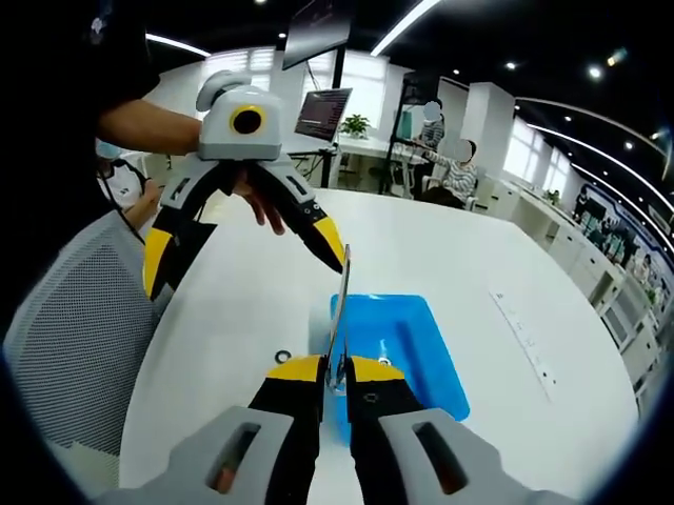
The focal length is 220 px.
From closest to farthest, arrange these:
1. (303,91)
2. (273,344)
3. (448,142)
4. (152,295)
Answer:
(152,295), (273,344), (303,91), (448,142)

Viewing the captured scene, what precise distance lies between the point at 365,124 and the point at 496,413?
332.8 centimetres

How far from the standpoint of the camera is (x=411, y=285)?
373 mm

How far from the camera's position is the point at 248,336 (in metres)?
0.247

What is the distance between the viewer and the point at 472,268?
17.61 inches

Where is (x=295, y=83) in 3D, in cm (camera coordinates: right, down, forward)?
(-78.5, -317.6, 309.4)

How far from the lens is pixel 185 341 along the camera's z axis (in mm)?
216

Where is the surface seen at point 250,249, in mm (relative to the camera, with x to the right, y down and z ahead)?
(-163, -14, 389)

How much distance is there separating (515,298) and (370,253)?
354mm

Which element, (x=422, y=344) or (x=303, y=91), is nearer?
(x=422, y=344)

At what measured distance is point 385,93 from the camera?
3250 millimetres

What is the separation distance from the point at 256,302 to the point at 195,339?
4.04 inches

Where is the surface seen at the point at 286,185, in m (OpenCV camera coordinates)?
(-0.046, -0.065, 0.190)

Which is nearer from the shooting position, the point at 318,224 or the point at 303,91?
the point at 318,224

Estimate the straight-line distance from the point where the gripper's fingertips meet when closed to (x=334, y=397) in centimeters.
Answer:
11.6

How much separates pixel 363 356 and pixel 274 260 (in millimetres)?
221

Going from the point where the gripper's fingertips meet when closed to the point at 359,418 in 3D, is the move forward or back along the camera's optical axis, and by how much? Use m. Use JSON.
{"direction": "back", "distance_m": 0.065}

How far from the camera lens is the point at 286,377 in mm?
82

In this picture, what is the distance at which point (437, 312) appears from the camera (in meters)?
0.324

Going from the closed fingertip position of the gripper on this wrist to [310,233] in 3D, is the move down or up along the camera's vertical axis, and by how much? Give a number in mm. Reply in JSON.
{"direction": "up", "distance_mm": 83}

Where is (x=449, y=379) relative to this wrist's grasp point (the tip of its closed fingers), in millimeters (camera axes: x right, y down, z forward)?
(111, 65, 60)

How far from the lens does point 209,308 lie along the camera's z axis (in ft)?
0.874

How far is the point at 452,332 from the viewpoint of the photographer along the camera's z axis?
29.3cm

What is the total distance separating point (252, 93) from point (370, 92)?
4.321 metres

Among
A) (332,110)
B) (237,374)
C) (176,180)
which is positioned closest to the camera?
(176,180)

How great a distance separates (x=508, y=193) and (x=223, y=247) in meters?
3.407

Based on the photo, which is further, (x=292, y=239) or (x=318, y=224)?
(x=292, y=239)
